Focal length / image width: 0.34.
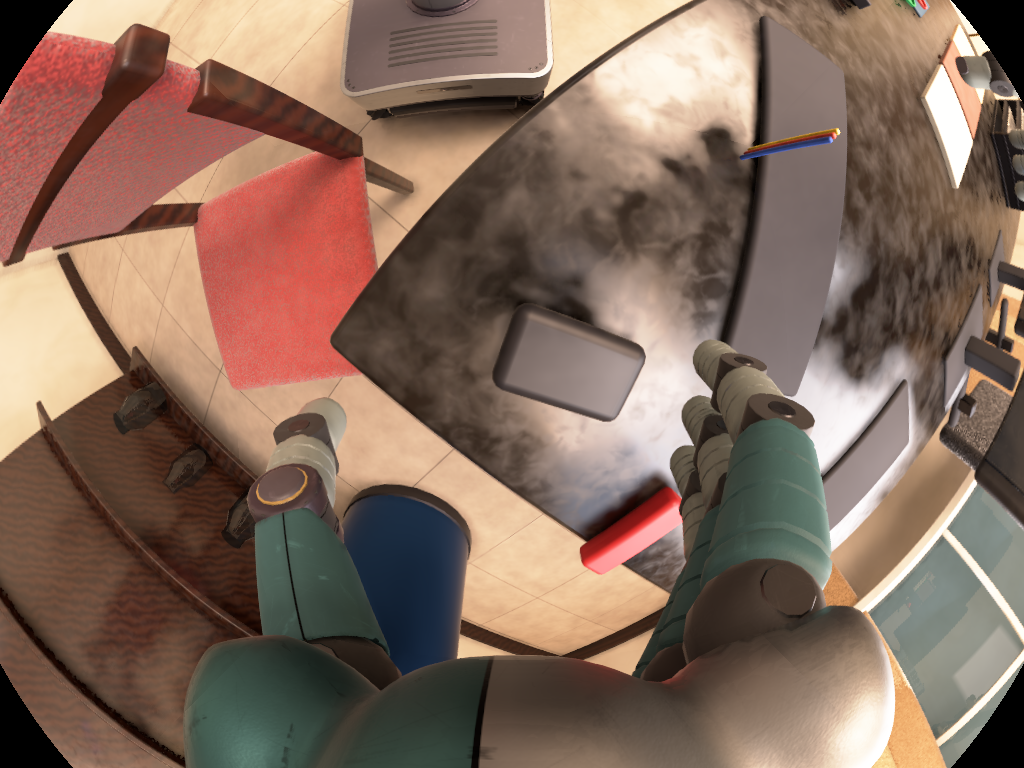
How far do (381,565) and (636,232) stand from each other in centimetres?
117.5

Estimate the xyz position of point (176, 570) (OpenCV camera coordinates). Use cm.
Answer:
(-121.2, 67.4, 72.1)

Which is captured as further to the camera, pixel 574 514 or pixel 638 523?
pixel 574 514

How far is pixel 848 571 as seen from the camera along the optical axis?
41.60 inches

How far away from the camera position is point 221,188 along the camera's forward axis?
878 millimetres

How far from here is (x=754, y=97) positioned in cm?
22.8

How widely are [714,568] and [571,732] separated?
0.05 m

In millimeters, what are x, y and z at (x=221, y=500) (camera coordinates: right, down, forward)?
(-1236, 496, 1079)

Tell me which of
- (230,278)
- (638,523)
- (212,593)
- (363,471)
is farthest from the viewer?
(363,471)

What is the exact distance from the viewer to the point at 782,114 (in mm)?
219

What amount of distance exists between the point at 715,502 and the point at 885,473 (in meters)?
0.86

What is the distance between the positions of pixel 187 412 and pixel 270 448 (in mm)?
441

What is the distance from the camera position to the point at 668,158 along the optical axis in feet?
0.88

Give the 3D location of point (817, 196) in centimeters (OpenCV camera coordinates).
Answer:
(35.0, -21.5, 25.3)

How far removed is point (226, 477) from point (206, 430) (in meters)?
0.23

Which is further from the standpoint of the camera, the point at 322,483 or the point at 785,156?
the point at 785,156

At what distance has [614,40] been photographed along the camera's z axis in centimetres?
72.6

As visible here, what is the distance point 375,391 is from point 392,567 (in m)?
0.63

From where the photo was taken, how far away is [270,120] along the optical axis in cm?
26.0

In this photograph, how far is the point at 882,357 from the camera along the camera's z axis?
348 mm

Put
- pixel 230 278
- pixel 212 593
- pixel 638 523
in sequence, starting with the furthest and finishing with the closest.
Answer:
1. pixel 212 593
2. pixel 230 278
3. pixel 638 523

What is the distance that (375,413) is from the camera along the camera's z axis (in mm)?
1259

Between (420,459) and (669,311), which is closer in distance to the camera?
(669,311)
